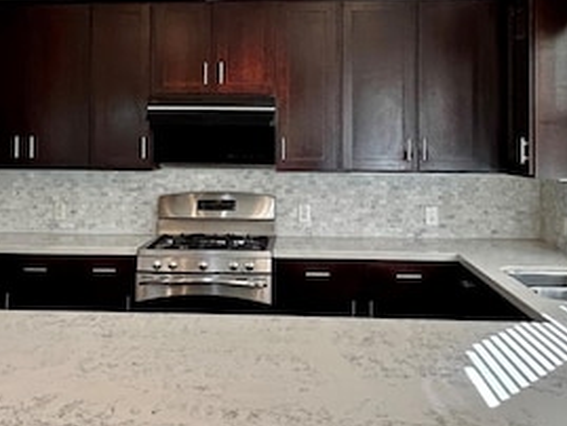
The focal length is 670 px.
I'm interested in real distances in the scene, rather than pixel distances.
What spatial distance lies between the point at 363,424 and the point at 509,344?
0.73 metres

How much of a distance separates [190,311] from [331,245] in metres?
0.86

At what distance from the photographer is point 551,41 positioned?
3217 mm

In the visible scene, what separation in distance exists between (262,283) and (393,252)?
2.37ft

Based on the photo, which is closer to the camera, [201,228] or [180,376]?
[180,376]

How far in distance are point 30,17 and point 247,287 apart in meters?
2.07

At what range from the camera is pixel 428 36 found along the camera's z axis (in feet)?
12.4

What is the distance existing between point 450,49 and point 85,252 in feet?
7.69

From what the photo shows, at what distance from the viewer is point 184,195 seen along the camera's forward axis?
4.17 metres

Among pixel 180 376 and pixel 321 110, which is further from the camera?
pixel 321 110

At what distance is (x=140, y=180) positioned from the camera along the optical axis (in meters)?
4.18

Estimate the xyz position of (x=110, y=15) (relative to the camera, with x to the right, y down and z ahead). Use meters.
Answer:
(-1.03, -1.18, 3.83)

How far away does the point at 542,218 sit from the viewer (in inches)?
161

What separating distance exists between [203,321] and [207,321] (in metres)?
0.01

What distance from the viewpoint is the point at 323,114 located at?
3.84 metres

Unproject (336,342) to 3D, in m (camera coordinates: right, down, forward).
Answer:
(0.14, 0.34, 1.86)

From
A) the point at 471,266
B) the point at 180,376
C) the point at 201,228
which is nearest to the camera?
the point at 180,376

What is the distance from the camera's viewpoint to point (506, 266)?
3.24 m

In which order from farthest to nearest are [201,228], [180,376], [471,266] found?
[201,228] → [471,266] → [180,376]

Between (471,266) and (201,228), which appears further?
(201,228)

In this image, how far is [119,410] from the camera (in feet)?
4.52

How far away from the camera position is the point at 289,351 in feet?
5.85

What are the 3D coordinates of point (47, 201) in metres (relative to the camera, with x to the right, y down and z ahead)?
(-1.51, -0.08, 4.22)
